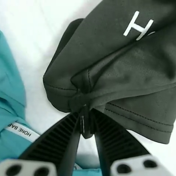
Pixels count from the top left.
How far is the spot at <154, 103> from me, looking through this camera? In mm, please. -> Estimated at 142 mm.
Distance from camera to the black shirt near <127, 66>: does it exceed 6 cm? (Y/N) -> Y
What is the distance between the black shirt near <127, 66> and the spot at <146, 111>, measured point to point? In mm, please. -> Around 45 mm, point to point.
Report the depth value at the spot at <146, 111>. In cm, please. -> The spot at <146, 111> sits about 14 cm away.
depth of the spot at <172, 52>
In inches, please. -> Roughly 5 in from the viewpoint.
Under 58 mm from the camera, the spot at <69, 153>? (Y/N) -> N
